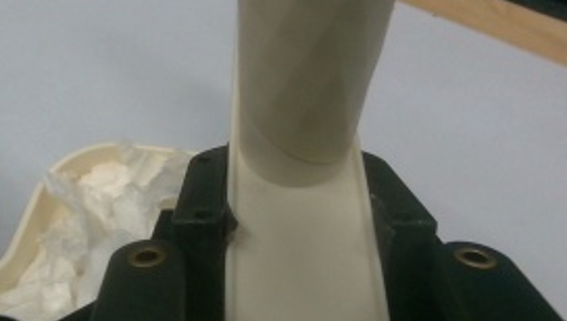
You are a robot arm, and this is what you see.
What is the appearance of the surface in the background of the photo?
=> A plain, pale greyish surface
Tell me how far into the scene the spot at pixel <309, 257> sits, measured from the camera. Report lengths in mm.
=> 79mm.
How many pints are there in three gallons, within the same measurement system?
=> There are 24 pints in three gallons.
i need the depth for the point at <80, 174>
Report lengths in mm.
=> 200mm.
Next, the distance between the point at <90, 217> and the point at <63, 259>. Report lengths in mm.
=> 20mm.
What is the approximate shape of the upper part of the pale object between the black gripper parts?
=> Roughly cylindrical
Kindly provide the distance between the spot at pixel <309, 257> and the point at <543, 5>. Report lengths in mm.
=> 1833mm.
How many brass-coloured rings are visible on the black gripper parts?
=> Two
